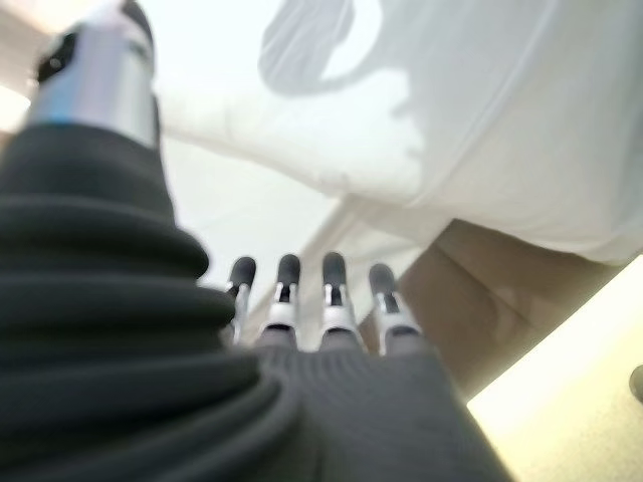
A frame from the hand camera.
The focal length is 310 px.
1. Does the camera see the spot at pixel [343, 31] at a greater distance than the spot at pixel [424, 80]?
yes
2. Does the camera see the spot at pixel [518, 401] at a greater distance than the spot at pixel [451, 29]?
yes
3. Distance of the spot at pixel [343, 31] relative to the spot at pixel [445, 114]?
approx. 15 cm
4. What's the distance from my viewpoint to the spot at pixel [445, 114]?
approx. 29 cm
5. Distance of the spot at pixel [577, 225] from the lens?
approx. 29 cm
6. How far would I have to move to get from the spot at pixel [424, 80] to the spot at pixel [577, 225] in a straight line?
approx. 19 cm
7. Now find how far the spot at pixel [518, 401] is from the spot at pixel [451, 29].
approx. 54 cm
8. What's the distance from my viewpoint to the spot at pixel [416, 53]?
approx. 30 cm
